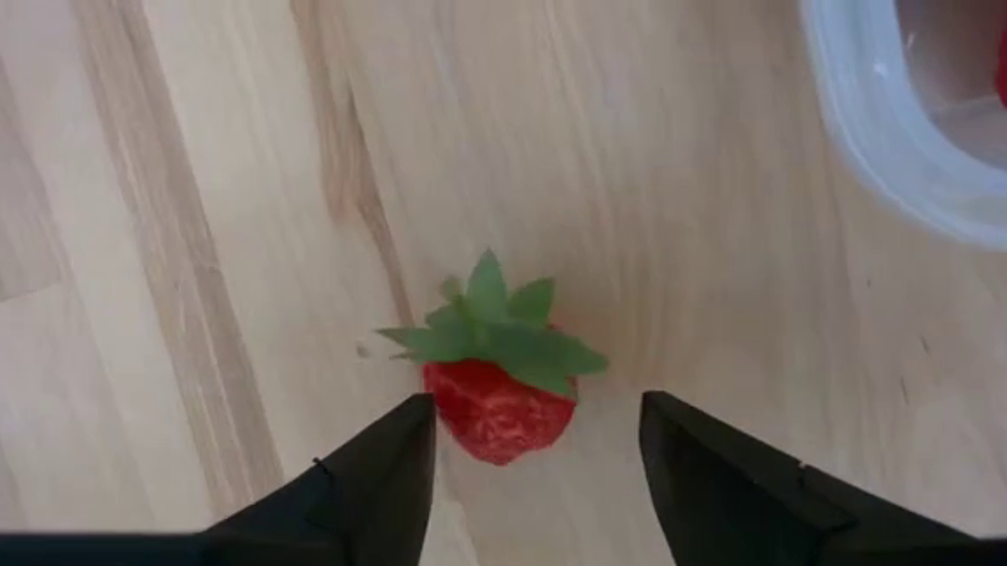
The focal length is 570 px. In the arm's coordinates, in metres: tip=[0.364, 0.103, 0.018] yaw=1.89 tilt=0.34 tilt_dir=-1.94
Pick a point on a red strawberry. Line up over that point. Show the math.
Red strawberry: at (501, 402)
Going straight down, the gripper lands at: (537, 414)
Error right in the image ~ -0.005 m
Error up in the image ~ 0.003 m
Image right, in the arm's axes = (cos(yaw), sin(yaw)) = (cos(1.89), sin(1.89)) = (-0.314, 0.949)
Image up, in the arm's axes = (-sin(yaw), cos(yaw)) = (-0.949, -0.314)
Move = error right * image right + error up * image up = -0.005 * (-0.314, 0.949) + 0.003 * (-0.949, -0.314) = (-0.001, -0.006) m
Goal = tip + move = (0.364, 0.103) + (-0.001, -0.006) = (0.363, 0.097) m
Length of the move = sqrt((-0.001)**2 + (-0.006)**2) = 0.006 m
Lined up already (within 0.02 m)? 0.006 < 0.02, so yes
